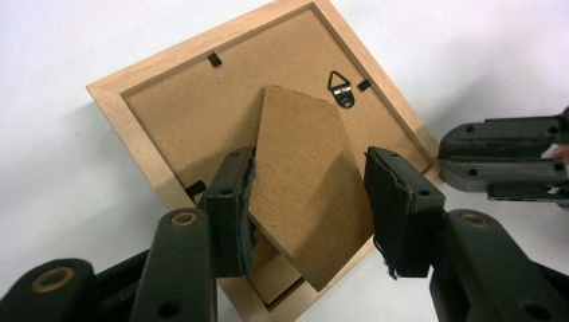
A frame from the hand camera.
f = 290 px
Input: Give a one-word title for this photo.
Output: Frame
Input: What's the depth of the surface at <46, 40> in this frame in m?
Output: It's roughly 0.146 m from the lens.
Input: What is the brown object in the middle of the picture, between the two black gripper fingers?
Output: It is a flat, angular piece of brown board that looks like the stand of a picture frame.
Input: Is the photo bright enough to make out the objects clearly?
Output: Yes, the scene is brightly lit and the objects are easy to make out.
